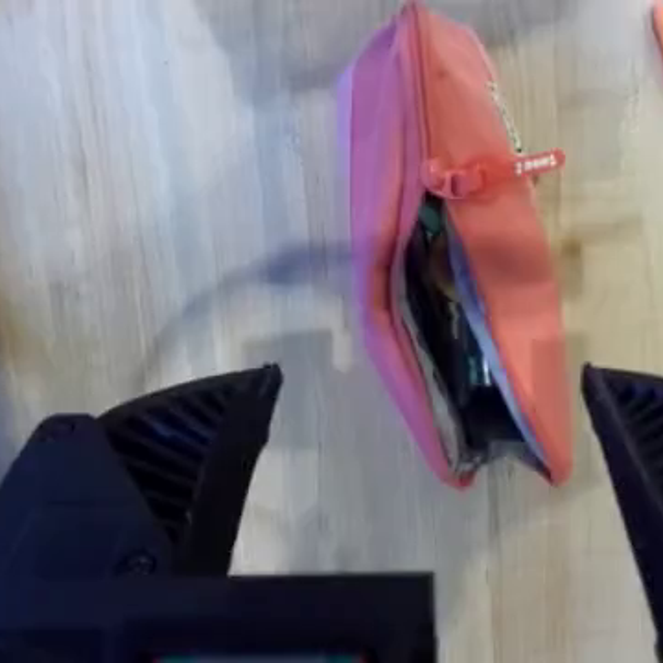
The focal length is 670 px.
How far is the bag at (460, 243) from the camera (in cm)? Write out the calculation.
True size: about 8.7 cm
Endpoints: (355, 251), (546, 237)
Size in the image = sqrt((546 - 355)^2 + (251 - 237)^2) = 192 px
Depth = focal length * true size / size in the image = 670 * 8.7 / 192 = 30.4 cm
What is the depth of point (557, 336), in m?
0.313
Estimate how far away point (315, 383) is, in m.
0.374
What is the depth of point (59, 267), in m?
0.355
